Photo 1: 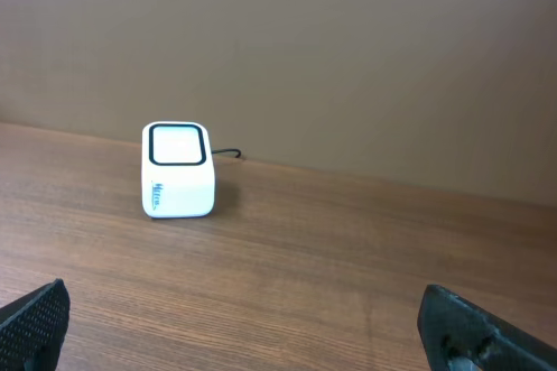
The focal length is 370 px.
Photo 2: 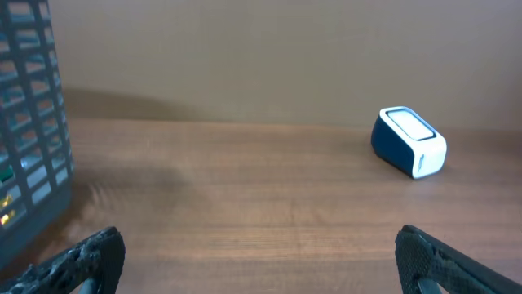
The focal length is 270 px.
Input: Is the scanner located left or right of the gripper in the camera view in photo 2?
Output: right
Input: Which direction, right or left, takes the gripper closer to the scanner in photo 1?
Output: left
